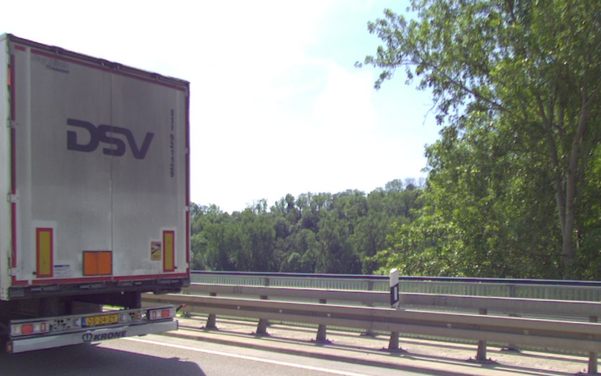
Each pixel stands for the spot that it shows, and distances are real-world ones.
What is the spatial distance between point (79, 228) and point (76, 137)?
0.85 meters

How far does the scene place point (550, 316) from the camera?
25.3 feet

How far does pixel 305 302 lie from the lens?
1045 centimetres

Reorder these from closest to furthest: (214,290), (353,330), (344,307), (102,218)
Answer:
(102,218) < (214,290) < (344,307) < (353,330)

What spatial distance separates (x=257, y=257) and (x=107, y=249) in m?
2.13

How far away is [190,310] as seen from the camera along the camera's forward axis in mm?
6858

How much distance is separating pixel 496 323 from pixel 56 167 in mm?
5238

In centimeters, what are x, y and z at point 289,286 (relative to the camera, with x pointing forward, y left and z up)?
(945, 17, -157)

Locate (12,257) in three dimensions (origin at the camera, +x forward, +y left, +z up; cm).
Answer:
(636, 316, -74)

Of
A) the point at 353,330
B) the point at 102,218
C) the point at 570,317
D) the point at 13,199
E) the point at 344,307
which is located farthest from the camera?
the point at 353,330

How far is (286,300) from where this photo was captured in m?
9.20

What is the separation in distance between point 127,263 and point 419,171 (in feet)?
87.1

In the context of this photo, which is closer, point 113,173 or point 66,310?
point 113,173

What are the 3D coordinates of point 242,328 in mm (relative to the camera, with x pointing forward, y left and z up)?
(10574, 1079, -2526)

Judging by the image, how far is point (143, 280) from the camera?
6.15m

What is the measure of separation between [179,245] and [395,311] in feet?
10.3

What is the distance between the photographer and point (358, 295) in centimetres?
860

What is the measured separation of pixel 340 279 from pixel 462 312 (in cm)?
316

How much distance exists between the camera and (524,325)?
6.81 metres

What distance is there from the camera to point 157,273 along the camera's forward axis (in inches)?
246

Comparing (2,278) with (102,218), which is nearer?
(102,218)

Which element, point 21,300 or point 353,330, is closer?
point 21,300

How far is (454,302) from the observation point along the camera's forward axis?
24.8 feet
